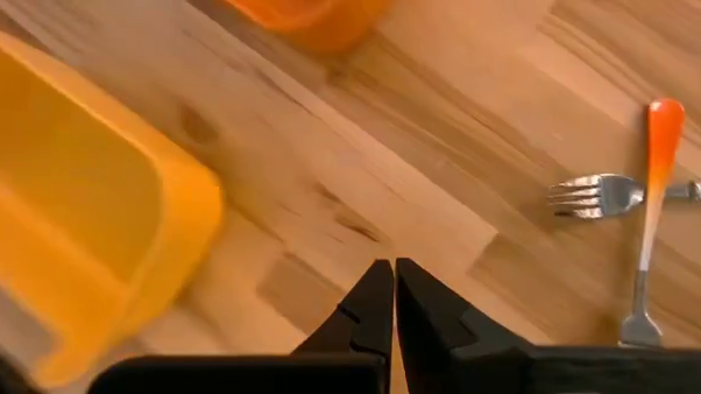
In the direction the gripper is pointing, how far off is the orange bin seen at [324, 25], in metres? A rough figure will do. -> 0.13
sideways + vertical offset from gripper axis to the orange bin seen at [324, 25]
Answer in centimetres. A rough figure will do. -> 3 to the left and 8 up
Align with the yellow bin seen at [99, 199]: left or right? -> left
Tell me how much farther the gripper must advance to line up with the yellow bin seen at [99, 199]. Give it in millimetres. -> 162
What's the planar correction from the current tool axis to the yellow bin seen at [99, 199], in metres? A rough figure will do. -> 0.20 to the left and 0.03 down
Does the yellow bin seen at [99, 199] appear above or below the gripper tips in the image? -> above
